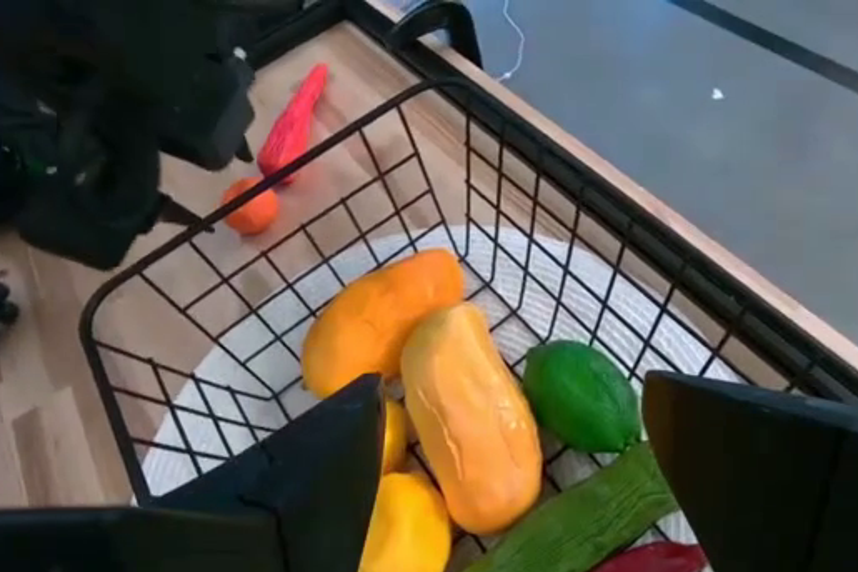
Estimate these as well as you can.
Q1. If the arm must grab whichever item is horizontally nearer the left edge of the image, which does it take, the yellow fruit at [407, 547] or the produce at [580, 392]?
A1. the yellow fruit

Q2. If a divider were set up midway between the yellow fruit at [407, 547] and the produce at [580, 392], which compartment would the produce at [580, 392] end up in, from the camera's view: right or left?
A2. right

